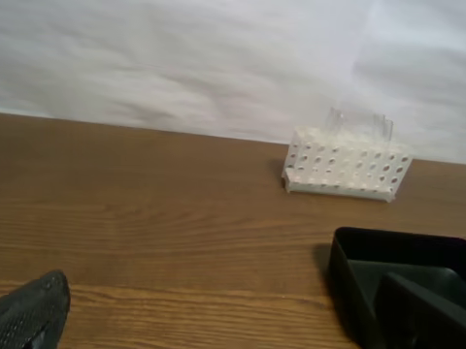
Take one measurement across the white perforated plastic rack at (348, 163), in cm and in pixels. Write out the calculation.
Real size ≈ 18.4 cm
Edges: (289, 148), (411, 160)
Size in the image = sqrt((411 - 289)^2 + (160 - 148)^2) = 123 px
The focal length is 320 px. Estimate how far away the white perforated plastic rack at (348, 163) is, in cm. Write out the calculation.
Distance from the camera = focal length * real size / size in the image = 320 * 18.4 / 123 = 47.9 cm
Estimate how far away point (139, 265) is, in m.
0.331
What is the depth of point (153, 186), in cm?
46.1
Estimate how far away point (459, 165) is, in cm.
69.9
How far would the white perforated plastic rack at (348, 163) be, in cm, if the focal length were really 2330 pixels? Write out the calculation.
Distance from the camera = focal length * real size / size in the image = 2330 * 18.4 / 123 = 348.6 cm
